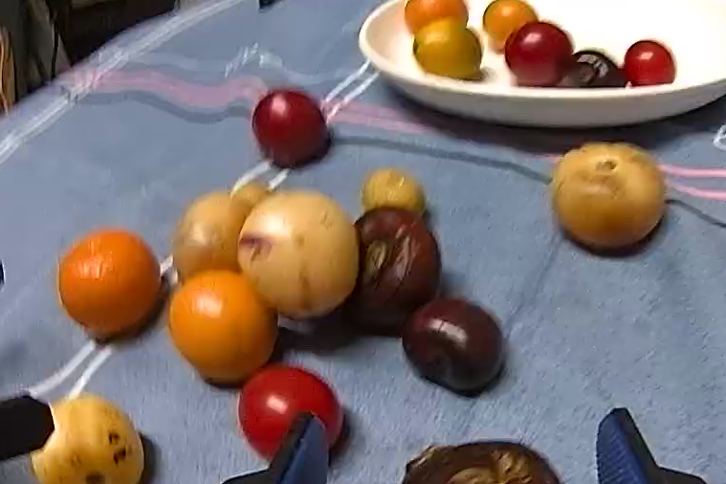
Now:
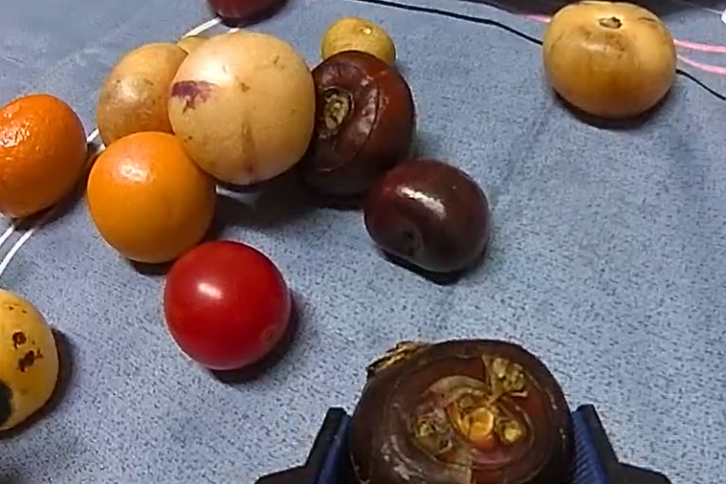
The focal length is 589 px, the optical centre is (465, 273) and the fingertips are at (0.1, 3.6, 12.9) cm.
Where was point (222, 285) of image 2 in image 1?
[286, 400]
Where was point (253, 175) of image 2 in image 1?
[310, 311]
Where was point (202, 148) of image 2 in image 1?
[267, 288]
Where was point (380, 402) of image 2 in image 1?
out of view
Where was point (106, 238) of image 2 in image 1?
[187, 360]
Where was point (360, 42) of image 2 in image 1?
[394, 195]
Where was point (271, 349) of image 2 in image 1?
[327, 452]
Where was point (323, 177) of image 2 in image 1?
[367, 313]
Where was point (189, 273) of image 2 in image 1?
[259, 390]
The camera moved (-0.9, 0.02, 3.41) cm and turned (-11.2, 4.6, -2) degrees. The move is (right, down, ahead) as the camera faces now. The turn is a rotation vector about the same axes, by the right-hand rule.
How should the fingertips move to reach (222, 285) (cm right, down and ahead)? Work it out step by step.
Match in image 1: (286, 400)
Lens distortion: too large to triangulate
Depth ≈ 12.3 cm
Right of the camera ≈ -5.4 cm
Down from the camera ≈ 0.3 cm
From the fingertips = (right, down, depth) − fingertips = (-5.4, 0.3, 12.3) − (0.1, 3.6, 12.9) = (-5.5, -3.3, -0.6) cm
Is that point where the fingertips would close? no
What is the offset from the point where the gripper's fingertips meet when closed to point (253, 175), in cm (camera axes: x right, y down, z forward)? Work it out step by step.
Match in image 1: (310, 311)
Lens distortion: too large to triangulate
Depth ≈ 14.4 cm
Right of the camera ≈ -5.5 cm
Down from the camera ≈ -2.5 cm
From the fingertips = (right, down, depth) − fingertips = (-5.5, -2.5, 14.4) − (0.1, 3.6, 12.9) = (-5.6, -6.1, 1.5) cm
Is that point where the fingertips would close? no
